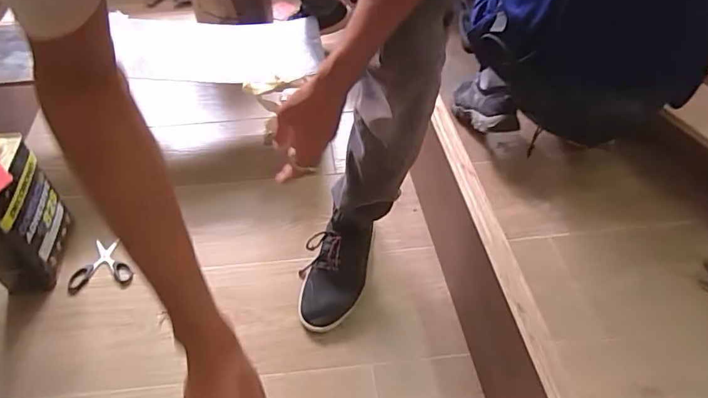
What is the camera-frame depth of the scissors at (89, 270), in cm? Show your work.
Edge pixels: (70, 276), (134, 276)
Actual size parallel to the image plane ≈ 12.1 cm
Apparent size = 134 - 70 = 64 px
Focal length ≈ 460 px
Distance from the camera = focal length * actual size / apparent size = 460 * 12.1 / 64 = 87.0 cm
